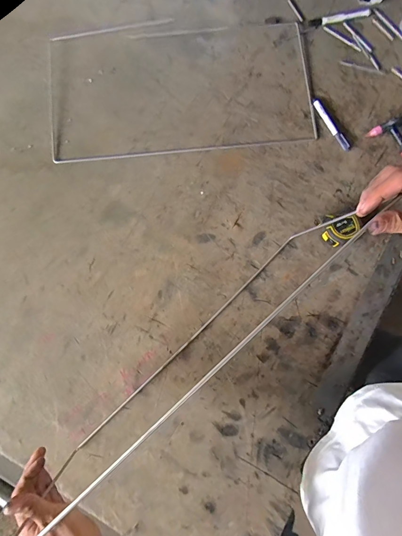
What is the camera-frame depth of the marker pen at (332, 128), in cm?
67.5
